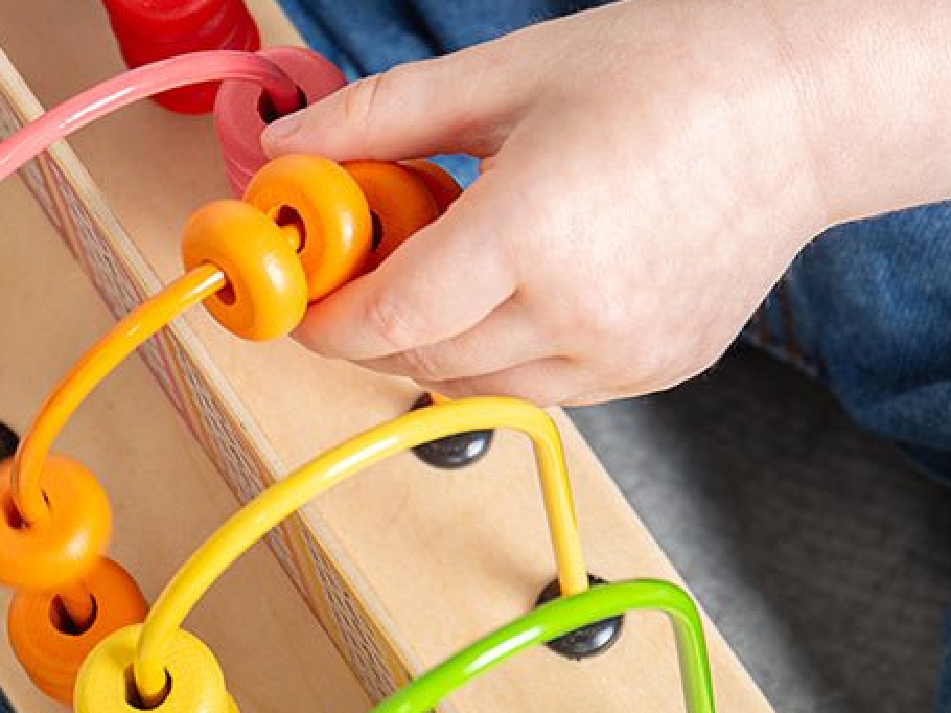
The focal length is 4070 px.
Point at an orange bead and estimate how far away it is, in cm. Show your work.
Position in the image: (316, 216)
Edges: (279, 155), (356, 274)
Size in the image = sqrt((356 - 279)^2 + (274 - 155)^2) = 142 px
Physical size: about 2.4 cm
Distance from the camera = focal length * physical size / size in the image = 4070 * 2.4 / 142 = 68.8 cm
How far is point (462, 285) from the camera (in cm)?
68.6
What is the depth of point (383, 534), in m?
0.750
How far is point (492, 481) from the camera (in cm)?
75.8
